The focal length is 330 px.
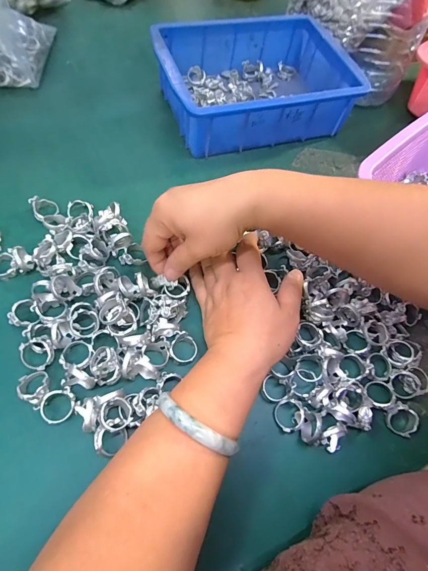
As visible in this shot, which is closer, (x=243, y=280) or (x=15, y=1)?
(x=243, y=280)

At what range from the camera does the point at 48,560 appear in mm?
181

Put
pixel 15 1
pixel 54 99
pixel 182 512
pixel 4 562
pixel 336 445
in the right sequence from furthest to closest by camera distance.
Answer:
pixel 15 1 → pixel 54 99 → pixel 336 445 → pixel 4 562 → pixel 182 512

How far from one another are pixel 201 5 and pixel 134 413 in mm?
686

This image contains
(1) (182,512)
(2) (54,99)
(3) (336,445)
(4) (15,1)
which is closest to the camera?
(1) (182,512)

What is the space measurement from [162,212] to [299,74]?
40.6 cm

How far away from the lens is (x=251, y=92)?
46.9 centimetres

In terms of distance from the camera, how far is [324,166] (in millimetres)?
439

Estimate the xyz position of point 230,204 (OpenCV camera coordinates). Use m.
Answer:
(0.012, -0.060, 0.245)

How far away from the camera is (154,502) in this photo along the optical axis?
192mm

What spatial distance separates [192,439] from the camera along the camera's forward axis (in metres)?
0.21

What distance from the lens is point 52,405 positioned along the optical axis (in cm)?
27.2

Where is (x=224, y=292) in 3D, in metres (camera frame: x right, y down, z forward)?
(0.009, 0.006, 0.287)

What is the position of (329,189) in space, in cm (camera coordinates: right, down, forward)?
(8.1, -6.7, 23.1)

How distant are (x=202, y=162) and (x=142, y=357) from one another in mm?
263

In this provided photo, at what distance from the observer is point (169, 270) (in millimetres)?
305

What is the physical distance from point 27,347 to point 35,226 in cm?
13.3

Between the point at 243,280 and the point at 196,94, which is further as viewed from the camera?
the point at 196,94

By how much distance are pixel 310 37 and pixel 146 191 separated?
1.110ft

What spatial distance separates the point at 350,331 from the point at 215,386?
0.544ft

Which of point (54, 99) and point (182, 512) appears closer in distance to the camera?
point (182, 512)

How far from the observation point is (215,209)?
0.25 metres

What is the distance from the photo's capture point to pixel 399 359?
1.035 ft
